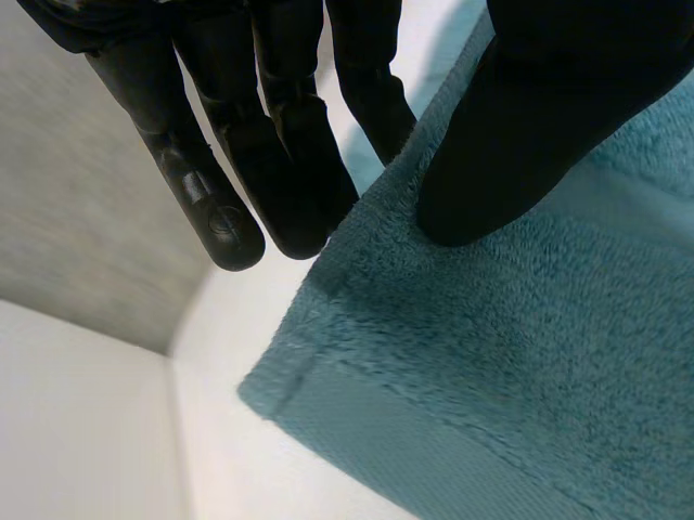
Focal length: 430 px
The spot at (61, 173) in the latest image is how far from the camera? 0.528 m
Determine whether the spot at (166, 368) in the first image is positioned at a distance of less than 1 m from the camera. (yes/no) yes
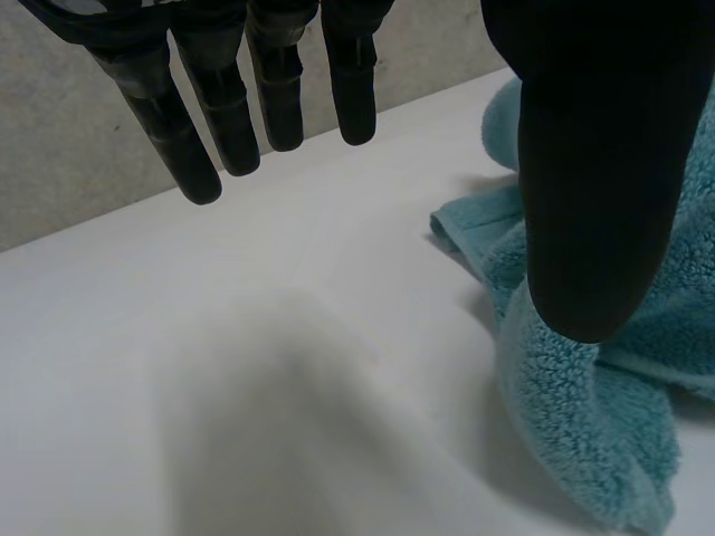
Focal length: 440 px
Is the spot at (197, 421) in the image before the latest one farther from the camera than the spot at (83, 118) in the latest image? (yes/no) no
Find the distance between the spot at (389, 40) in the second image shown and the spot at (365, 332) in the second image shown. 0.568 m
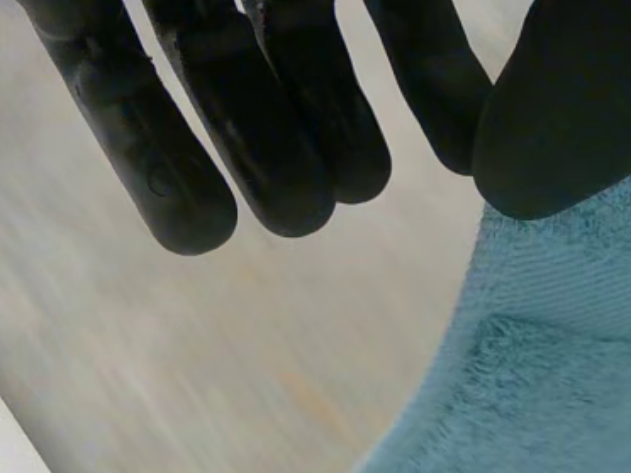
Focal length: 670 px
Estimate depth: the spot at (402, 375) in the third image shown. 0.563 m
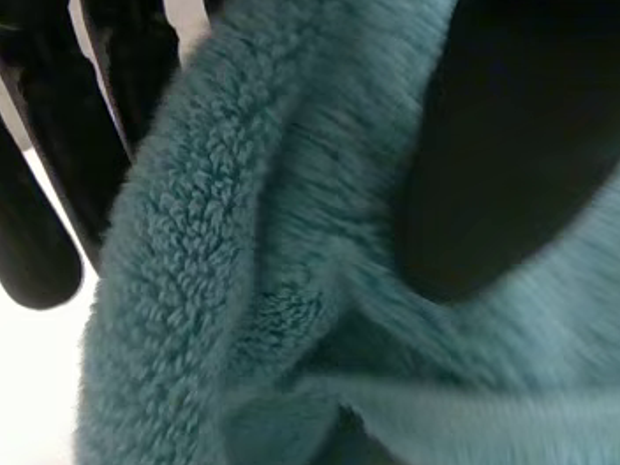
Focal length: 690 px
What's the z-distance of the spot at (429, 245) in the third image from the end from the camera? 0.436 m
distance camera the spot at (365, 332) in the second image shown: 0.351 m
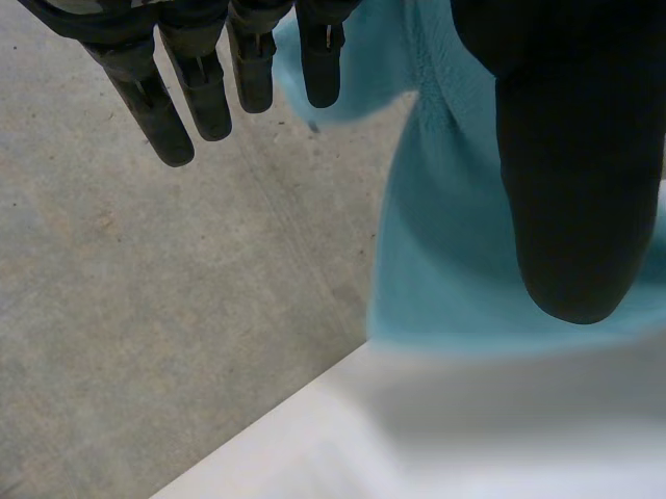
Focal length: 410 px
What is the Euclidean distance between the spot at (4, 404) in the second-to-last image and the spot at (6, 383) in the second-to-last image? 0.020 m
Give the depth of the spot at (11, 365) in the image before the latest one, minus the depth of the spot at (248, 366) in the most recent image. -0.274 m
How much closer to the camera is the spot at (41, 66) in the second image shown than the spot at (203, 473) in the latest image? 0.114 m
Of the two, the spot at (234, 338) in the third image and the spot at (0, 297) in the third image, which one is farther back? the spot at (0, 297) in the third image
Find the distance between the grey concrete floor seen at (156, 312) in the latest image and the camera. 0.639 m
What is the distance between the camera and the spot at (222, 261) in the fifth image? 0.673 m
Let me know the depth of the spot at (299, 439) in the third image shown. 0.576 m
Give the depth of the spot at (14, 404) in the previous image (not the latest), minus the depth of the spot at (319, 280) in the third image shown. -0.231 m
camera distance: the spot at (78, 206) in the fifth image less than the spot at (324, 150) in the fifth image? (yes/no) yes
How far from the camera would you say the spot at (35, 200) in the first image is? 0.524 m
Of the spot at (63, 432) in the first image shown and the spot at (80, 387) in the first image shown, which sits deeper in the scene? the spot at (80, 387) in the first image shown
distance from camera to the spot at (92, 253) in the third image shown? 0.710 m
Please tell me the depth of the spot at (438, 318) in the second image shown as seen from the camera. 0.351 m
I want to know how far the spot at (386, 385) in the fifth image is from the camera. 0.638 m
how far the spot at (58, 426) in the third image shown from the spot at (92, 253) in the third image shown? 0.175 m
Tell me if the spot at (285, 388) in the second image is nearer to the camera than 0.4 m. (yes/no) yes
